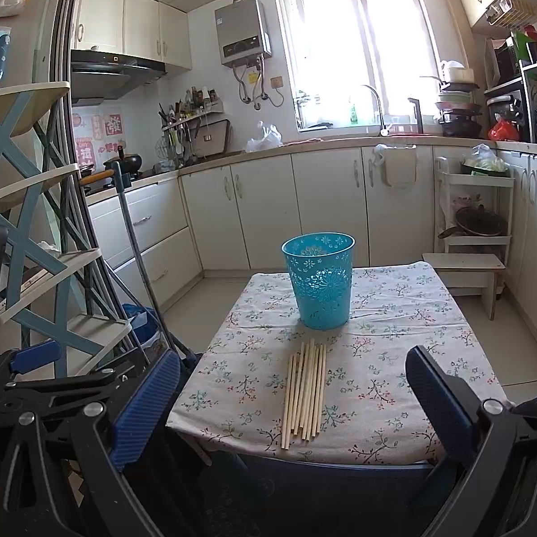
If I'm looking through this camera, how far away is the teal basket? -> The depth is 45.3 centimetres.
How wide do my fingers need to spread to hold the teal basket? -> roughly 10.8 centimetres
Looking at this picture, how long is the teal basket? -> Roughly 19.4 centimetres at its longest.
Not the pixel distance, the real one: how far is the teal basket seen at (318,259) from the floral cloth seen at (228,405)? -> About 27.1 centimetres apart.
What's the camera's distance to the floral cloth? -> Its depth is about 37.0 centimetres.
